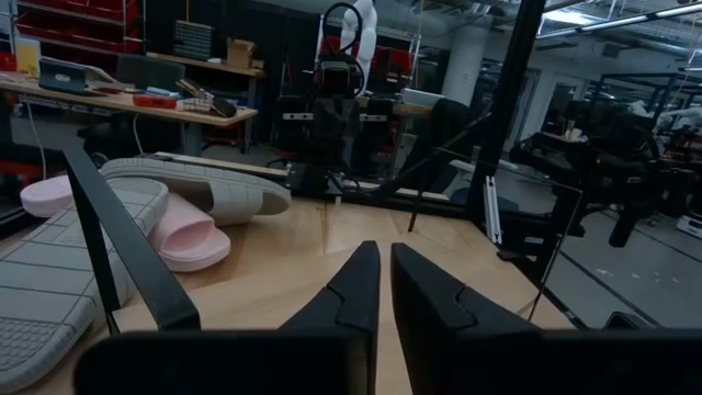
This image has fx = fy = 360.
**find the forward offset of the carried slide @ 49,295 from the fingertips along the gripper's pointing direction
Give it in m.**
about 0.144 m

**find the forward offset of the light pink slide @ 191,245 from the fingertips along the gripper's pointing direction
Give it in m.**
about 0.291 m

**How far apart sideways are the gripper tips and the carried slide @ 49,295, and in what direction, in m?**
left 0.257 m

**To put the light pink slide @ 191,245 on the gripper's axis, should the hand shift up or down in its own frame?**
down

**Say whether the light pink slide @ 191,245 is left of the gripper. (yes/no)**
yes

